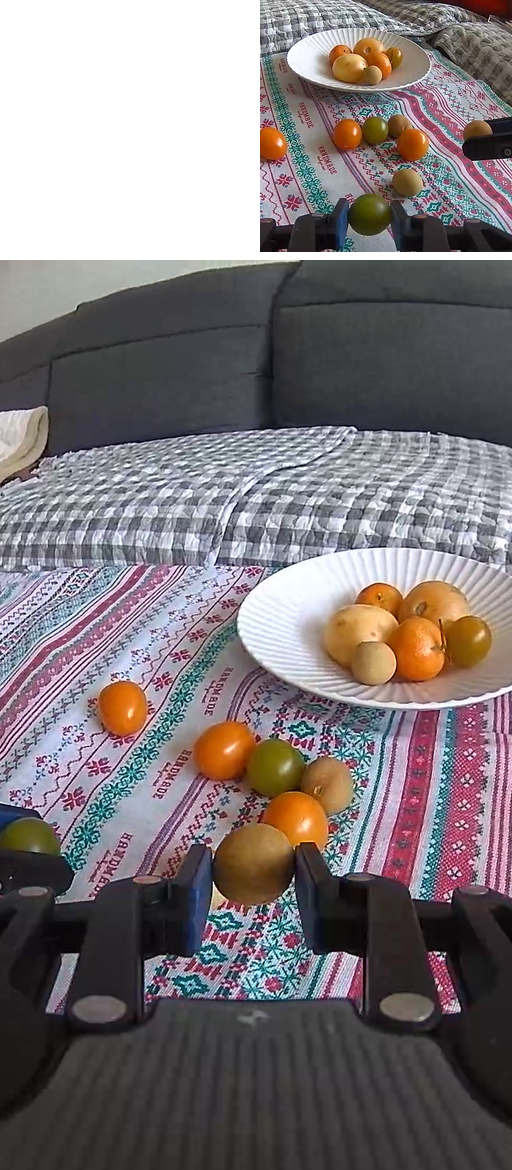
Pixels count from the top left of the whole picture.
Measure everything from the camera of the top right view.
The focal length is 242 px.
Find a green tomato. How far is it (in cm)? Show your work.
Location: (370, 214)
Opposite edges: (370, 193), (370, 236)
Size in the image = 236 - 193 = 43 px
Physical size: about 2.6 cm
Distance = focal length * physical size / size in the image = 242 * 2.6 / 43 = 14.6 cm
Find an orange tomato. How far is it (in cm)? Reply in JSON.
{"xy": [270, 142], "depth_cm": 22.9}
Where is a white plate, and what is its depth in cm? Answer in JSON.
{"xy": [408, 79], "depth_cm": 31.1}
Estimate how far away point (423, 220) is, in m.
0.103
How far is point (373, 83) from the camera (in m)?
0.311
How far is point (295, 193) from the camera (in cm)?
21.6
